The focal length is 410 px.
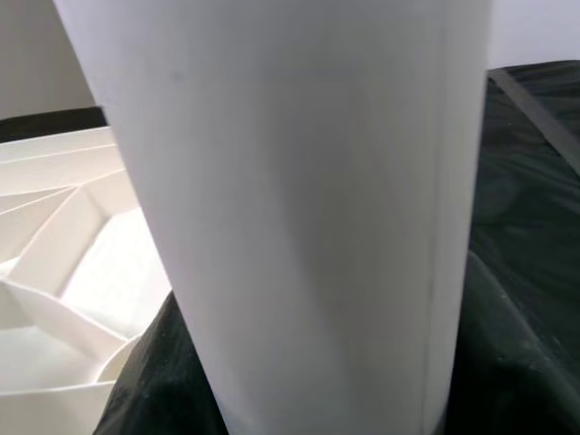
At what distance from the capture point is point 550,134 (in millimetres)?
375

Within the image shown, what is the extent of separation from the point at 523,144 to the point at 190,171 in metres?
0.392

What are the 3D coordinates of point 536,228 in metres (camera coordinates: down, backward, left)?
(0.007, -0.250, -0.149)

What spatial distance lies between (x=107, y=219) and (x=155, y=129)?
278 mm

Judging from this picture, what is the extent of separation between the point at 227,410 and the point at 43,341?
203 mm

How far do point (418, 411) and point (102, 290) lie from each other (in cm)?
22.3

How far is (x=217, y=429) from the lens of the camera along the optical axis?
0.063 meters

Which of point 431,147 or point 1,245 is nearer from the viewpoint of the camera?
point 431,147

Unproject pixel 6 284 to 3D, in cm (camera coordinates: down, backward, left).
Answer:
(3.6, -21.8, 15.2)

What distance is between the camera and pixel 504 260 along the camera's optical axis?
8.81 inches

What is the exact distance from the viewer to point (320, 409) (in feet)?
0.182

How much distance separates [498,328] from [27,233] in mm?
293

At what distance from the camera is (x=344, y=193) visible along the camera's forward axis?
0.049 metres

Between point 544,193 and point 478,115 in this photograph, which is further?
point 544,193

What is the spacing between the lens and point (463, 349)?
59 millimetres

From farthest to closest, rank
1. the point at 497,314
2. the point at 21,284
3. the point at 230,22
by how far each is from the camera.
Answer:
the point at 21,284
the point at 497,314
the point at 230,22

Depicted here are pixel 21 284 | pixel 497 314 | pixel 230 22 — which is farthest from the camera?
pixel 21 284

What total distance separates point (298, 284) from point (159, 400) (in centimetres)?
2.5

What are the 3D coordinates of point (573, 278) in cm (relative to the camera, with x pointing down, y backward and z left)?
(3.1, -20.9, -14.4)

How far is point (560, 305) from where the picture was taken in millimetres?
194

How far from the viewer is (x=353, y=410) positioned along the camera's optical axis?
0.182 feet

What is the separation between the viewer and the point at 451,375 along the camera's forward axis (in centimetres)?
6.0
